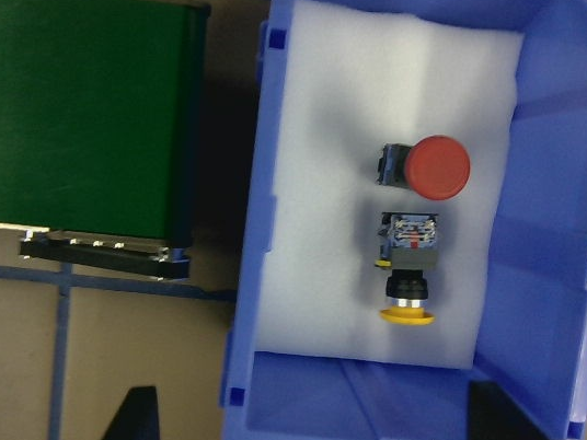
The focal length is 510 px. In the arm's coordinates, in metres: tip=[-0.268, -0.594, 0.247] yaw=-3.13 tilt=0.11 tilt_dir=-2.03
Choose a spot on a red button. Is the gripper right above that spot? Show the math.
Red button: pixel (438, 161)
Where the gripper would land: (274, 285)
Offset right in the picture ≈ 0.095 m
Offset up in the picture ≈ 0.084 m
Picture right, in the arm's axes = (cos(yaw), sin(yaw)) = (cos(-3.13), sin(-3.13)) = (-1.000, -0.012)
Picture up, in the arm's axes = (-sin(yaw), cos(yaw)) = (0.012, -1.000)
Move = offset right × picture right + offset up × picture up = 0.095 × (-1.000, -0.012) + 0.084 × (0.012, -1.000) = (-0.094, -0.085) m
Goal = tip + move = (-0.268, -0.594) + (-0.094, -0.085) = (-0.362, -0.679) m
Distance to move = √((-0.094)² + (-0.085)²) = 0.127 m
Lined up (within 0.02 m)? 0.127 ≥ 0.02, so no
